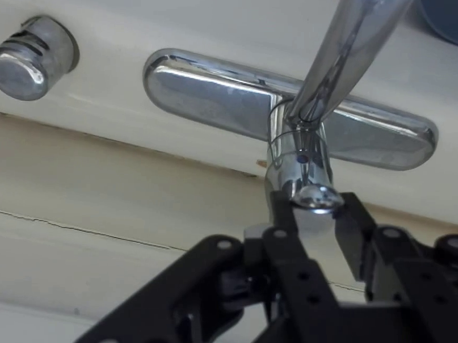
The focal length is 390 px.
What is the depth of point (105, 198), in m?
0.34
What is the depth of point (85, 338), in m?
0.08
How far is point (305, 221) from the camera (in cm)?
17.1
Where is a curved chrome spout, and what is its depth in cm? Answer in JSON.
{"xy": [376, 1], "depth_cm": 16.0}
